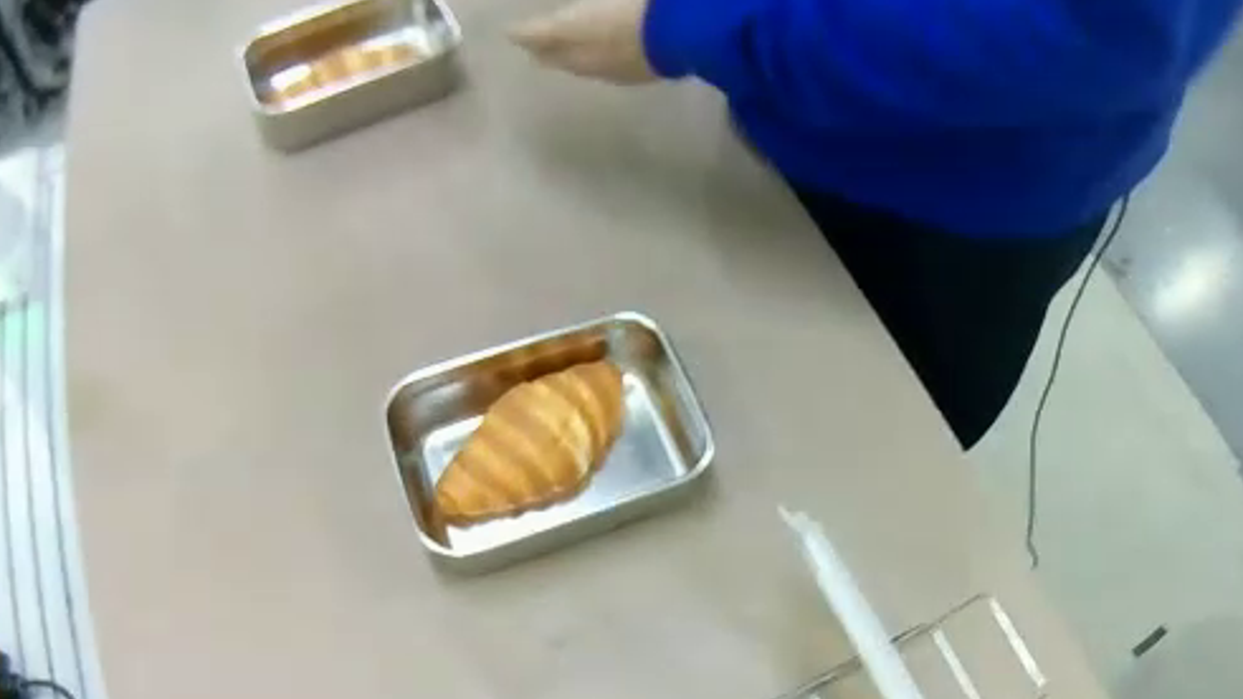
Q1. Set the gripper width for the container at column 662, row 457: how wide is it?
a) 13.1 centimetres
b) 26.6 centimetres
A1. a

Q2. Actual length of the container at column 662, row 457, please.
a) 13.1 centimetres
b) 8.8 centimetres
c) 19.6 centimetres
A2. c

